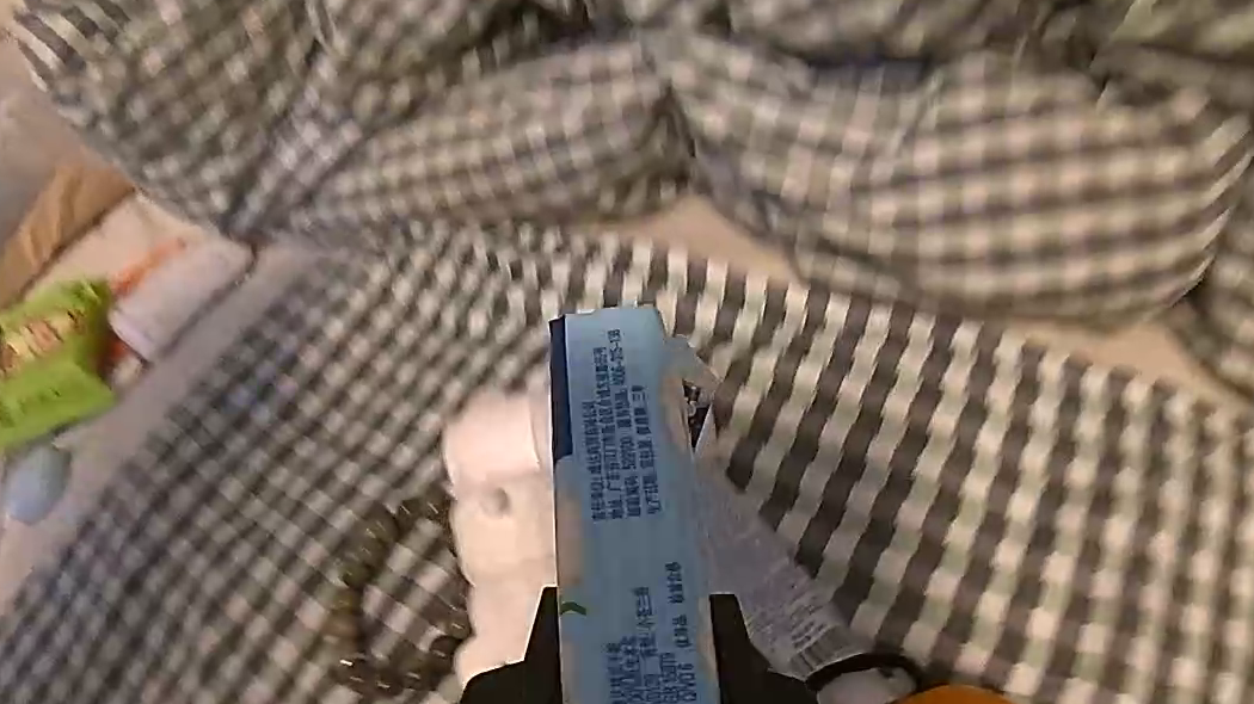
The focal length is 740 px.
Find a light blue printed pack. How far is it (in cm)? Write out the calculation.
Location: (628, 482)
Endpoints: (557, 561), (701, 549)
Apparent size = sqrt((701 - 557)^2 + (561 - 549)^2) = 144 px
True size: about 2.0 cm
Depth = focal length * true size / apparent size = 740 * 2.0 / 144 = 10.3 cm
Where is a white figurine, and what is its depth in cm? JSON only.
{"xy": [509, 530], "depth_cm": 23.4}
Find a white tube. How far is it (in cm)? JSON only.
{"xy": [778, 578], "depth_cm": 23.6}
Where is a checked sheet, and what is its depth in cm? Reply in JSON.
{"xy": [1058, 530], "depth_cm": 22.6}
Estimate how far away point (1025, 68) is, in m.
0.237
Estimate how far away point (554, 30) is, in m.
0.368
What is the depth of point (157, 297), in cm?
42.8
